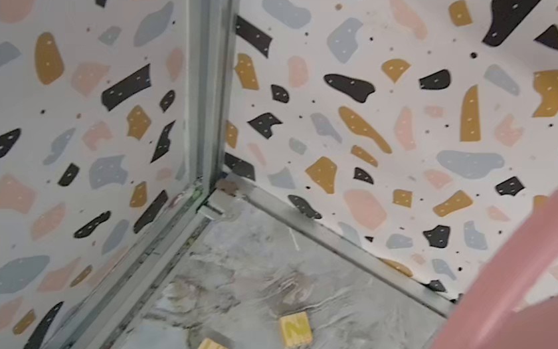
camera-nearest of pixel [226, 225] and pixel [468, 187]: pixel [468, 187]
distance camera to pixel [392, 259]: 565 mm
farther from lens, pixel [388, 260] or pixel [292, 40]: pixel [388, 260]
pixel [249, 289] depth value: 512 mm
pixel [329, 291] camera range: 521 mm
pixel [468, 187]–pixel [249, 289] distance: 261 mm
